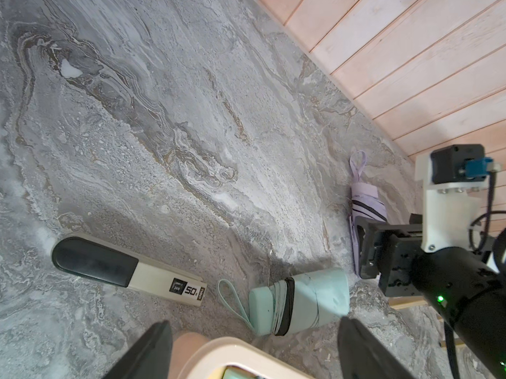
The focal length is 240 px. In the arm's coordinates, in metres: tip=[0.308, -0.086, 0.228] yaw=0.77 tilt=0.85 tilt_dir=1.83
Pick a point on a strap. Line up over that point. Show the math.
Strap: at (241, 315)
Spot straight below the gripper: (169, 284)
Error right in the picture ≈ 0.100 m
Error up in the picture ≈ -0.044 m
Picture right, in the arm's axes = (cos(yaw), sin(yaw)) = (cos(0.77), sin(0.77)) = (0.718, 0.696)
Picture up, in the arm's axes = (-sin(yaw), cos(yaw)) = (-0.696, 0.718)
Move = error right · picture right + error up · picture up = 0.100 · (0.718, 0.696) + (-0.044) · (-0.696, 0.718) = (0.102, 0.038) m
Target = tip + move = (0.308, -0.086) + (0.102, 0.038) = (0.410, -0.048) m
Length of the move = √(0.102² + 0.038²) = 0.109 m
Lined up before moving (within 0.02 m)? 0.109 ≥ 0.02, so no
